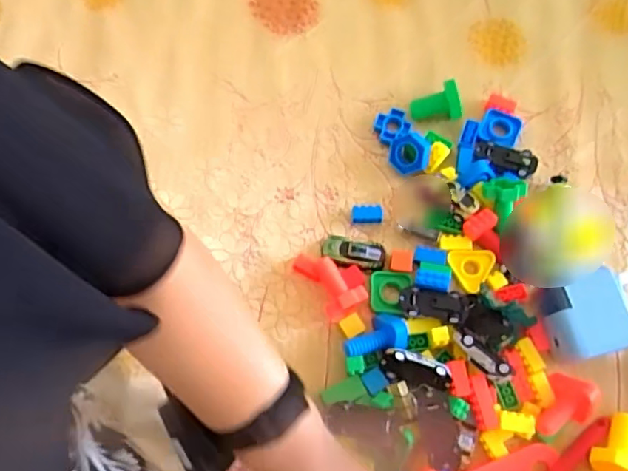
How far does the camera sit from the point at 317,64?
2.164ft

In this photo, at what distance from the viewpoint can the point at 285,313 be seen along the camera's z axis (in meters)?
0.561

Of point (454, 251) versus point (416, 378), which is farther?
point (454, 251)

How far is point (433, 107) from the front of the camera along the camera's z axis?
24.66 inches

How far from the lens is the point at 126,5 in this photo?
2.232ft

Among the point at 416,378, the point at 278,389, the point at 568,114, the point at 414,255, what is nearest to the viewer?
the point at 278,389

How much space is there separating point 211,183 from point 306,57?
19.7 cm

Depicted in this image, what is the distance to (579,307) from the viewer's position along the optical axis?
51.0 cm

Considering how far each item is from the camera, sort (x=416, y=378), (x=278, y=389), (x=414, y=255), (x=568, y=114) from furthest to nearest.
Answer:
1. (x=568, y=114)
2. (x=414, y=255)
3. (x=416, y=378)
4. (x=278, y=389)

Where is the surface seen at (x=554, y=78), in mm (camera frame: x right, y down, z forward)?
(283, -186, 653)

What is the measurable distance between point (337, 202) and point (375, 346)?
0.169m

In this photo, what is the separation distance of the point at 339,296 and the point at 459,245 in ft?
0.463

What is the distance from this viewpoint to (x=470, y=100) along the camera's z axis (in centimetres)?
65.2

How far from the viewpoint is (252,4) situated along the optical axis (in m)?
0.685

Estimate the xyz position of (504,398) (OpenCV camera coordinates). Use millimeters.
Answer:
(180, 153, 521)

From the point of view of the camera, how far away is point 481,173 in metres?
0.569

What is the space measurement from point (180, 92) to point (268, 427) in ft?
1.373

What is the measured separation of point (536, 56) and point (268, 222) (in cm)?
38.4

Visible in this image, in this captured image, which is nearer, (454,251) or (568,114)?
(454,251)

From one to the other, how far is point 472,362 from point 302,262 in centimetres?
19.2

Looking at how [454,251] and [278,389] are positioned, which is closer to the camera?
[278,389]

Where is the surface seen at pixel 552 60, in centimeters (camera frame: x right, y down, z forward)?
(28.5, -21.0, 66.3)

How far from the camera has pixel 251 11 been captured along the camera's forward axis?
683 millimetres
